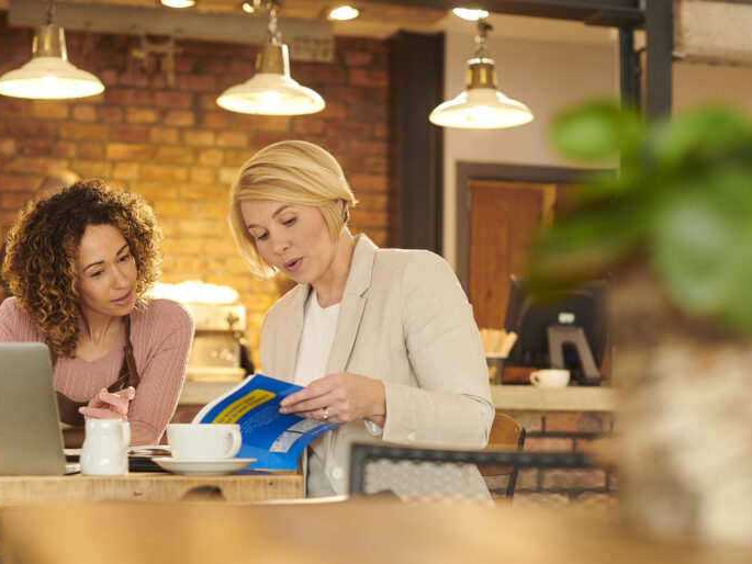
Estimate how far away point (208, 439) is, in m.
1.533
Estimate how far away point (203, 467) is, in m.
1.528
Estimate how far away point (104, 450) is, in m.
1.491
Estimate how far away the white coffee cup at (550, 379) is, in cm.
362.1
